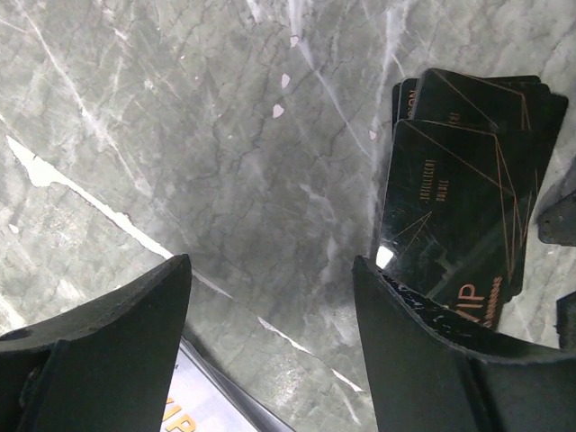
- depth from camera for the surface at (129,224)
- Roughly 149mm.
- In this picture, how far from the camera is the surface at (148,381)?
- I'd estimate 102mm.
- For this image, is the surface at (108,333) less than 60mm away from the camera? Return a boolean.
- False
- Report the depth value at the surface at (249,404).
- It's 168mm away.
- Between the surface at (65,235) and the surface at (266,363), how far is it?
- About 96mm apart.
